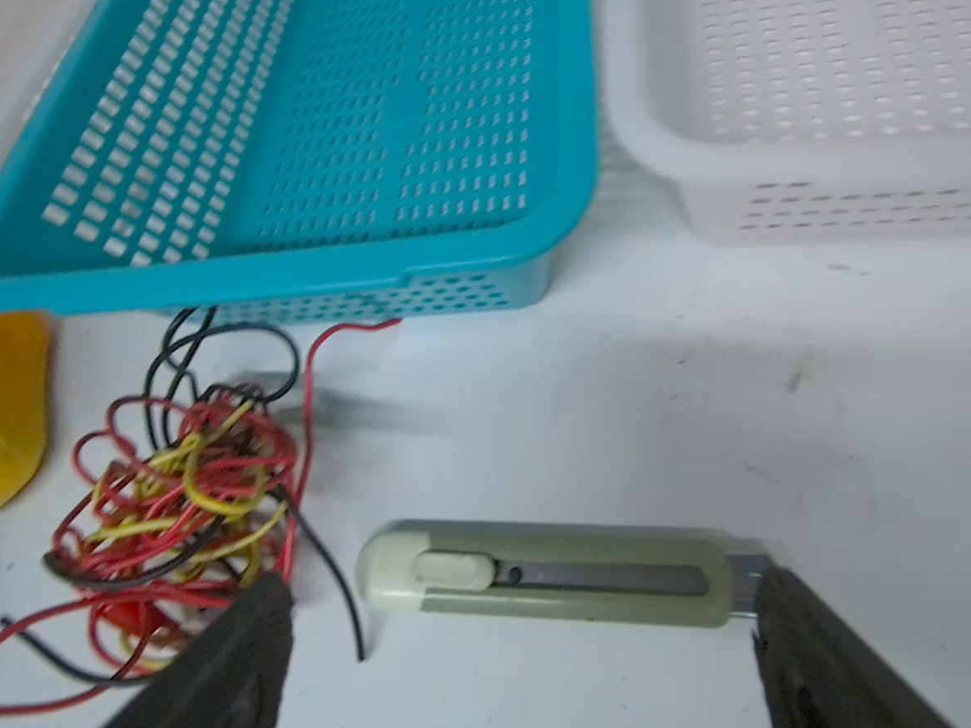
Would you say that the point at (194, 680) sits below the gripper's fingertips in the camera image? Yes.
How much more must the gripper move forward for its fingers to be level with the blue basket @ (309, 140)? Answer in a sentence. The forward offset of the blue basket @ (309, 140) from the gripper's fingertips along the tool axis is 12.1 in.
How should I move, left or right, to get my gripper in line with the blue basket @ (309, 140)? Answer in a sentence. Aligning the TCP with the blue basket @ (309, 140) requires a shift to the left.
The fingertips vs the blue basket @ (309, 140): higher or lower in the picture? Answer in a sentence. In the picture, the fingertips appear lower than the blue basket @ (309, 140).
